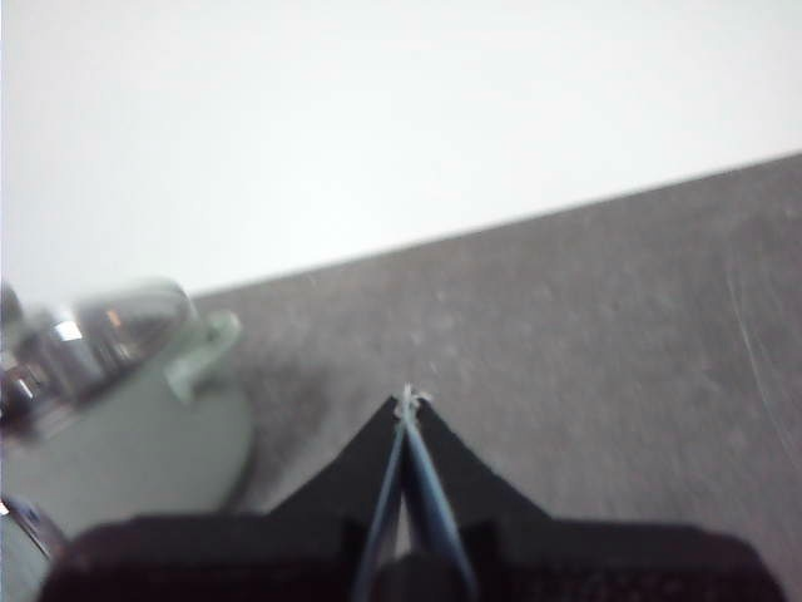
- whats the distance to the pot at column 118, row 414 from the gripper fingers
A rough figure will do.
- Roughly 26cm.
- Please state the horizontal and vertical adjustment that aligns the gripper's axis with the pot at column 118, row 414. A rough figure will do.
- Left by 17cm / down by 11cm.
